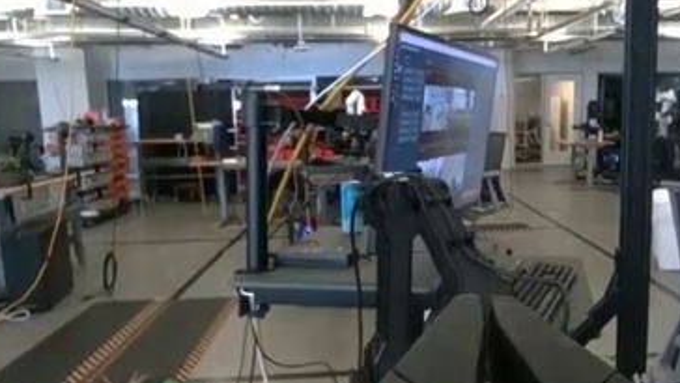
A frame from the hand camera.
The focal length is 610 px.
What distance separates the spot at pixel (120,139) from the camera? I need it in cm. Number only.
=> 588.9
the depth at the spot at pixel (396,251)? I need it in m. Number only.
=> 0.764
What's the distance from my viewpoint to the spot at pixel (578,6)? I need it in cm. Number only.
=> 520.5
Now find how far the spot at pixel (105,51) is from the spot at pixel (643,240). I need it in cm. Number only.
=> 589.1
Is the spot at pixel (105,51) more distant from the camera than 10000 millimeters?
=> no
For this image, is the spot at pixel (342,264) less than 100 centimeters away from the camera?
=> no
